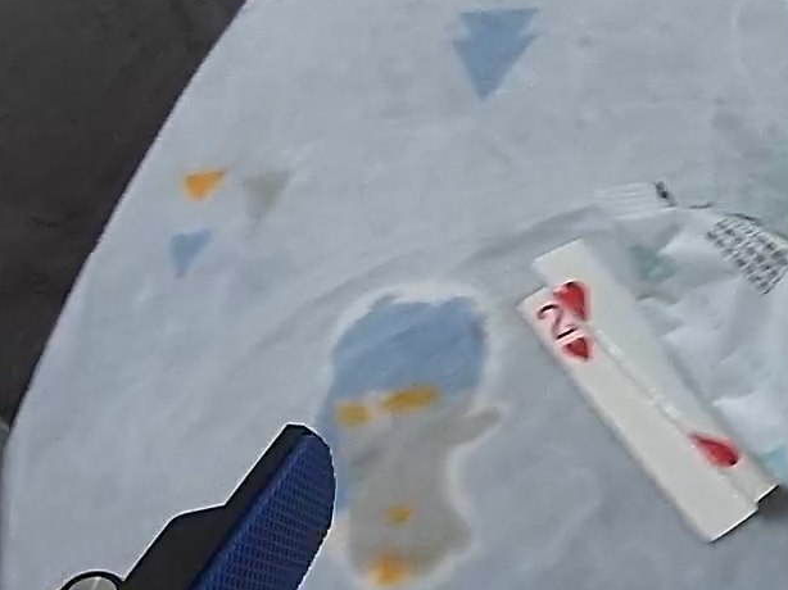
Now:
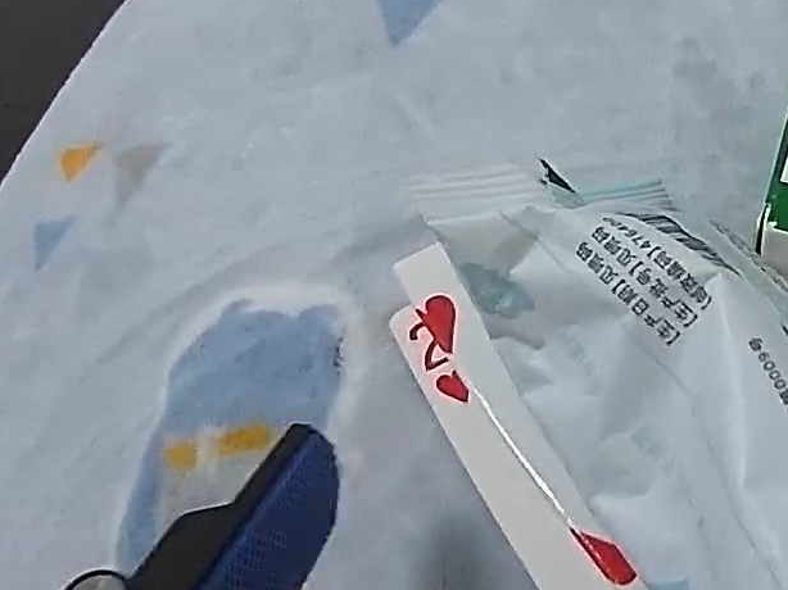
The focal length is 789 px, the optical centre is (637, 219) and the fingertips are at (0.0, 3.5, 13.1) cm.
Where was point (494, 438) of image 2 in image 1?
[620, 378]
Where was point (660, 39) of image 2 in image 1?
[698, 96]
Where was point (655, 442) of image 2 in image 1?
[757, 358]
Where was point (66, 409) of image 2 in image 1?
[231, 387]
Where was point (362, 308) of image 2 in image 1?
[495, 298]
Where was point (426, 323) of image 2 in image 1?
[558, 303]
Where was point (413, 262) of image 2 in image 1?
[552, 256]
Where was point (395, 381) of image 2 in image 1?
[530, 349]
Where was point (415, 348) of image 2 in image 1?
[542, 324]
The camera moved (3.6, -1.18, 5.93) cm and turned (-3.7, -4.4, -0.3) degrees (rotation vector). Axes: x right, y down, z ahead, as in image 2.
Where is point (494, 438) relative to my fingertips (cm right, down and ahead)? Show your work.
In image 1: (620, 378)
Lens distortion: small
With the camera's turn undone = (620, 378) rotated by (3.7, 4.4, 0.3) degrees = (680, 326)
Disparity in x = 680 - 494 = 186 px
Pixels from centre = 680 - 637 = 43 px
Depth = (focal length * move right - pixels from centre * move ahead) / disparity = (789 * 3.6 - 43 * 5.93) / 186 = (2840.4 - 254.99) / 186 = 2585.41 / 186 = 13.9 cm
Right of the camera ≈ -2.6 cm
Down from the camera ≈ 4.0 cm
From the fingertips = (right, down, depth) - fingertips = (-2.6, 4.0, 13.9) - (0.0, 3.5, 13.1) = (-2.6, 0.5, 0.8) cm
Between the fingers? maybe
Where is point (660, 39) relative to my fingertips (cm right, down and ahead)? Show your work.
In image 1: (698, 96)
Lens distortion: small
With the camera's turn undone = (698, 96) rotated by (3.7, 4.4, 0.3) degrees = (761, 42)
Disparity in x = 761 - 660 = 101 px
Pixels from centre = 761 - 637 = 124 px
Depth = (focal length * move right - pixels from centre * move ahead) / disparity = (789 * 3.6 - 124 * 5.93) / 101 = (2840.4 - 735.32) / 101 = 2105.08 / 101 = 20.8 cm
Right of the camera ≈ 0.6 cm
Down from the camera ≈ -4.9 cm
From the fingertips = (right, down, depth) - fingertips = (0.6, -4.9, 20.8) - (0.0, 3.5, 13.1) = (0.6, -8.4, 7.7) cm
Between the fingers? no
